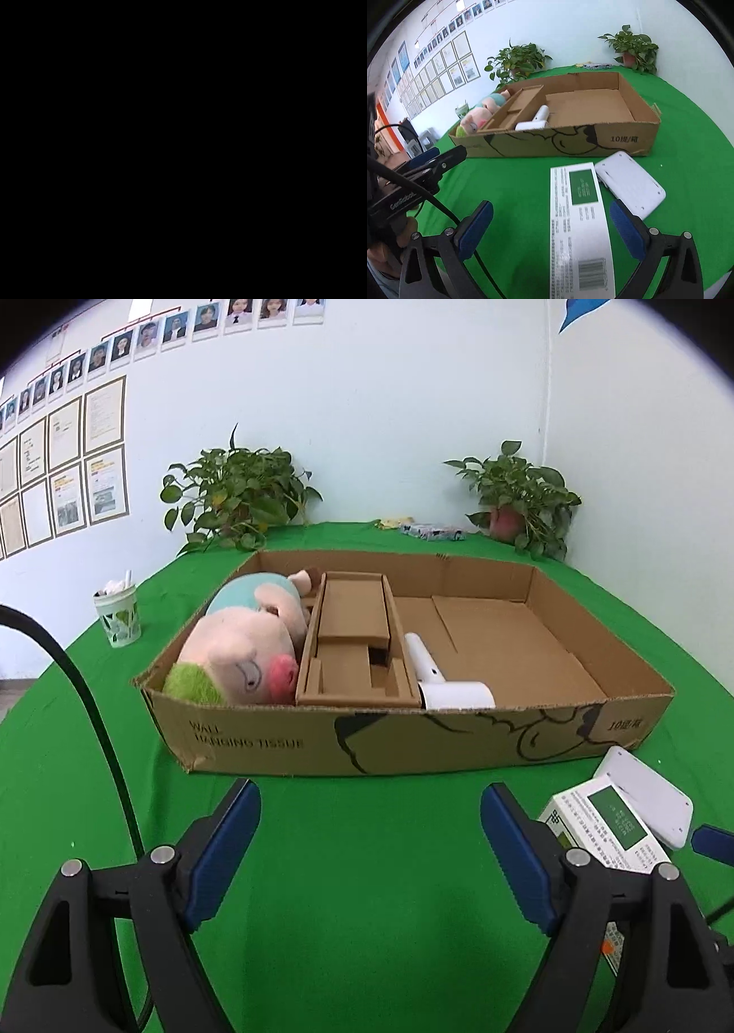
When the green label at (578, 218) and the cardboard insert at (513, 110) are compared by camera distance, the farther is the cardboard insert.
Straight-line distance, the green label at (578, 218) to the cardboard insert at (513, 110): three hundred fifteen millimetres.
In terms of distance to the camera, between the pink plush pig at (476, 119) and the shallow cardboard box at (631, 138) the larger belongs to the pink plush pig.
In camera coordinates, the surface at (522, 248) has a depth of one hundred fifty-six millimetres.
